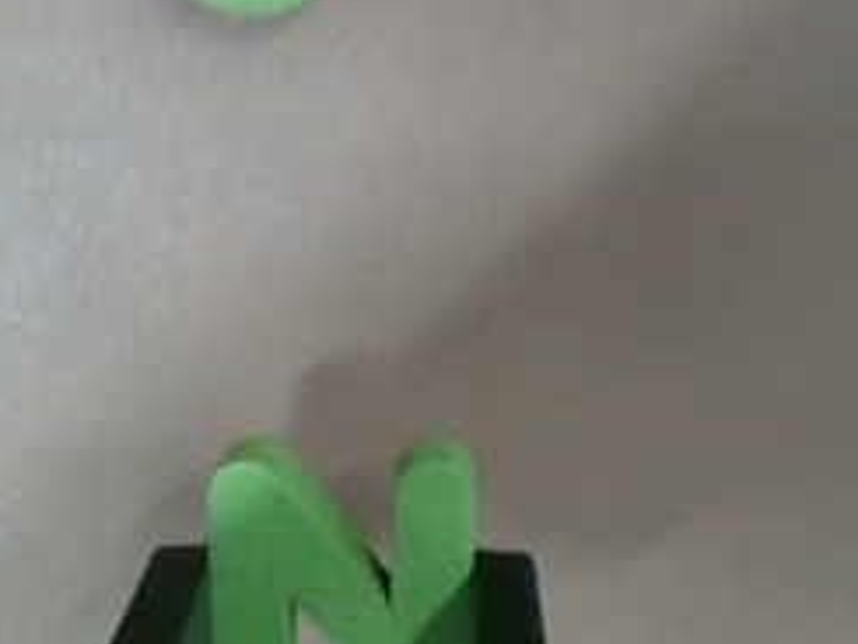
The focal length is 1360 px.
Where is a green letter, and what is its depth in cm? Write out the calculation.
Location: (285, 544)
Opposite edges: (213, 582), (469, 586)
Span in the image = sqrt((469 - 213)^2 + (586 - 582)^2) = 256 px
True span ≈ 2.9 cm
Distance = focal length * true span / span in the image = 1360 * 2.9 / 256 = 15.4 cm
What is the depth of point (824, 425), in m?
0.181
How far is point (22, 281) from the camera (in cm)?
18.1
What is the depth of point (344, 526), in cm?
15.8
